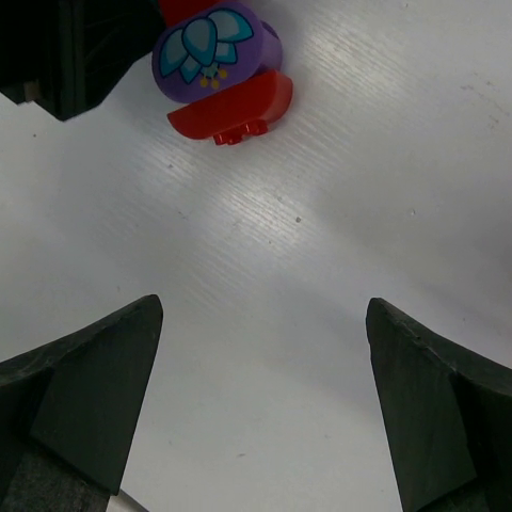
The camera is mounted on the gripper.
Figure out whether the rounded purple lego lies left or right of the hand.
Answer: left
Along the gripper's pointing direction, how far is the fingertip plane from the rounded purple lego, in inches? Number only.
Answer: 4.7
